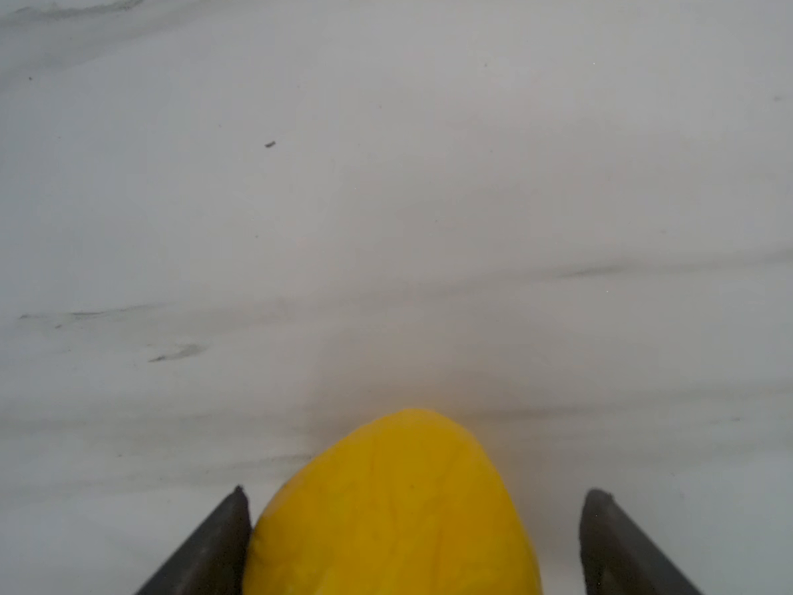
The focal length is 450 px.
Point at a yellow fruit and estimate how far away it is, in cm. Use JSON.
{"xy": [391, 581], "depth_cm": 6.7}
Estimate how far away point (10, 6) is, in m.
0.149
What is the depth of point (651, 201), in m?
0.114
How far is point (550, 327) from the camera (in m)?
0.113
